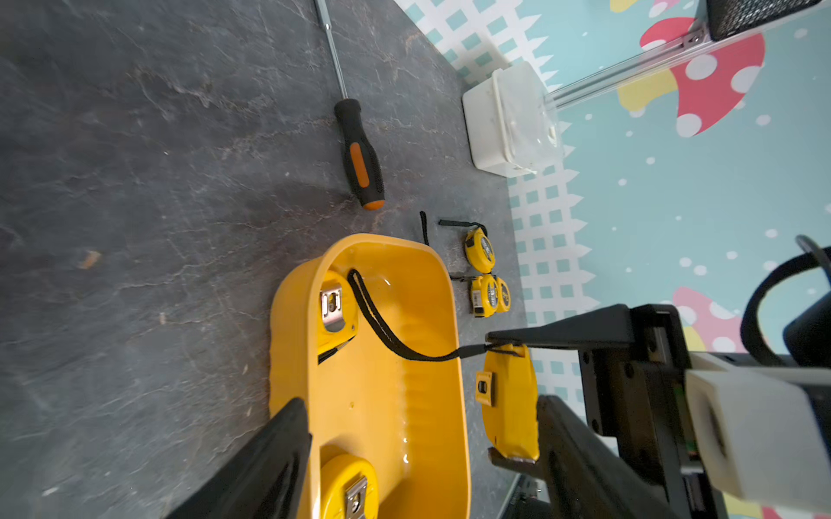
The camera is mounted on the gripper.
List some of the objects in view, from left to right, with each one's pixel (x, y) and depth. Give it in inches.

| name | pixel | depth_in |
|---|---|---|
| black orange screwdriver | [361, 164] | 10.4 |
| yellow plastic bin | [407, 418] | 11.2 |
| white plastic container | [512, 132] | 20.1 |

